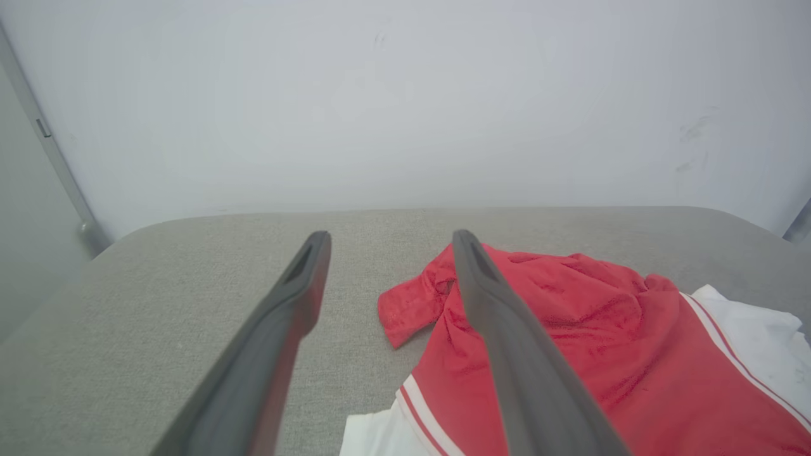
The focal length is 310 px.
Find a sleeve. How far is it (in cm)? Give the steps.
Location: (412, 303)
Opposite edges: (410, 280), (438, 318)
Size in pixels = √((438 - 410)² + (318 - 280)²) = 47 px
Physical size ≈ 4.5 cm
Depth = focal length × physical size / size in pixels = 310 × 4.5 / 47 = 29.7 cm
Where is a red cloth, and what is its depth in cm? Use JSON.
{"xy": [682, 406], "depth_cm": 21.9}
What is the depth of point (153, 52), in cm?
53.0
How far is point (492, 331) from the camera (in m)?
0.07
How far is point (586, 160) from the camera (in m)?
0.70
